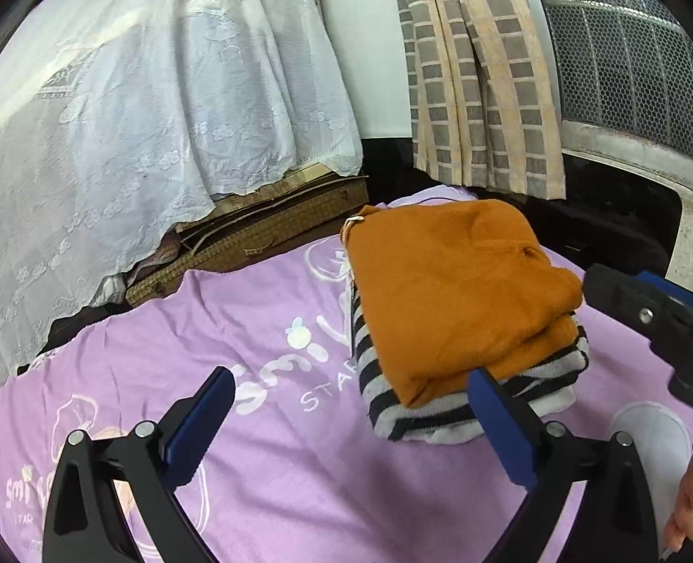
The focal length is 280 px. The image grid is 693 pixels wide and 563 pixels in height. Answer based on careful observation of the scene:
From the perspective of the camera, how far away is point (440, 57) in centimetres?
38.2

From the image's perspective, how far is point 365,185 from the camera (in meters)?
0.825

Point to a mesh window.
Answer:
(630, 67)

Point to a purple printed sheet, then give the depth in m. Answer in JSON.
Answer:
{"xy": [270, 449], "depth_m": 0.231}

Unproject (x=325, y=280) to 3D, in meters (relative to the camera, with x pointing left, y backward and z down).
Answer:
(0.030, -0.409, -0.001)

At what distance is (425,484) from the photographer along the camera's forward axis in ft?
0.596

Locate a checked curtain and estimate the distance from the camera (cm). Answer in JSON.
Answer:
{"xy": [482, 90], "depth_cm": 39.5}

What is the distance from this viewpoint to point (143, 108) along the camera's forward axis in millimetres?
408

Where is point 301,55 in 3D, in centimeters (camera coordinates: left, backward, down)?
(12.8, -60.2, -63.6)

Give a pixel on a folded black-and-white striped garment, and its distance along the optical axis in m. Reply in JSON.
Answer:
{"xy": [445, 408], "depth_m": 0.171}

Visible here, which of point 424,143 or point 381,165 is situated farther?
point 381,165

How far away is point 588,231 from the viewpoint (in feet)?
1.676

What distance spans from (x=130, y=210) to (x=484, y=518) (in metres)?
0.758

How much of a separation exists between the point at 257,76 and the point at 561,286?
72.5 centimetres

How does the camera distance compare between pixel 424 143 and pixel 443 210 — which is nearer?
pixel 443 210

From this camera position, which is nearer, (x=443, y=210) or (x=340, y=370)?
(x=443, y=210)

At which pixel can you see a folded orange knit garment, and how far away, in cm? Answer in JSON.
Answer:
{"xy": [450, 288], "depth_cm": 18.4}

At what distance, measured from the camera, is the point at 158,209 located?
51.8cm

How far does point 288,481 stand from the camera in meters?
0.202

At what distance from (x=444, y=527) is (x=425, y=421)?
9.4 cm

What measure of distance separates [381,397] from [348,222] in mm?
179

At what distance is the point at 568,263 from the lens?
348 millimetres
